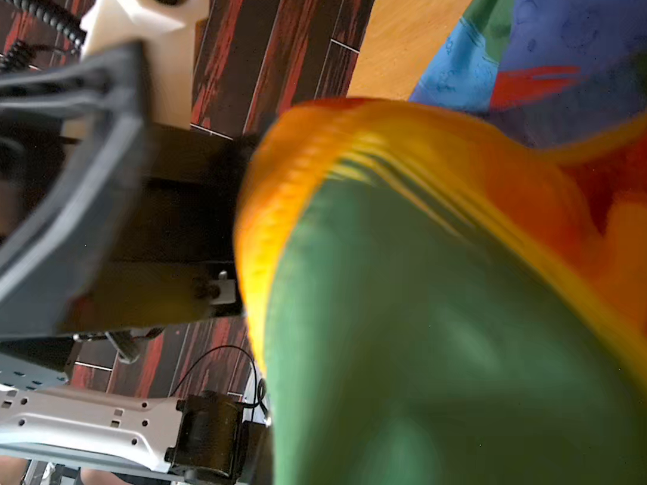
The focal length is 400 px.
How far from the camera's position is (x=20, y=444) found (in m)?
0.384

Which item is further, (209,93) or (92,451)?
(209,93)

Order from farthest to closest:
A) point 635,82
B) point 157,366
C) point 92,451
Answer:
1. point 157,366
2. point 92,451
3. point 635,82

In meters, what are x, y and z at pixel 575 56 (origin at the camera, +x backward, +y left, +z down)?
(-0.218, -0.131, -0.092)

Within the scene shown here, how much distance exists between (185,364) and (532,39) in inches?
29.19

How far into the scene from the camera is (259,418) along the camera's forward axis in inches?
25.21

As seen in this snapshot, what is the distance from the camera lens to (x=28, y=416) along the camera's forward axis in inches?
15.01

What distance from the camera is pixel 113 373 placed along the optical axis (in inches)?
28.90

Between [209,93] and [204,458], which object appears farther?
[209,93]

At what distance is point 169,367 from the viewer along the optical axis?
2.506 feet

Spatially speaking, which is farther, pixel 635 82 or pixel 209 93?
pixel 209 93

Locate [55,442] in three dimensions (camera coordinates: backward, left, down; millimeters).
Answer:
(-390, 273, 189)

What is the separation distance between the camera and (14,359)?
0.204 m

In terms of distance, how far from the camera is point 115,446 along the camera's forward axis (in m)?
0.409

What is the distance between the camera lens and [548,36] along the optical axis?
230 millimetres

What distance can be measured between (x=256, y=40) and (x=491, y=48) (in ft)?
1.630

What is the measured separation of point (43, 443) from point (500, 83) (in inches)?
19.99

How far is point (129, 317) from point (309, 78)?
707mm

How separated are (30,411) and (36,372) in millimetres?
233

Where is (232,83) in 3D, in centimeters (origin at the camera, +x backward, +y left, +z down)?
(-70.9, 16.9, -27.8)

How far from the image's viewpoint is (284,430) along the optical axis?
0.279 feet

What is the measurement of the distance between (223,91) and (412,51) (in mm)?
366

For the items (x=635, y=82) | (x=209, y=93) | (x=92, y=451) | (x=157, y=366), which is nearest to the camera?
(x=635, y=82)
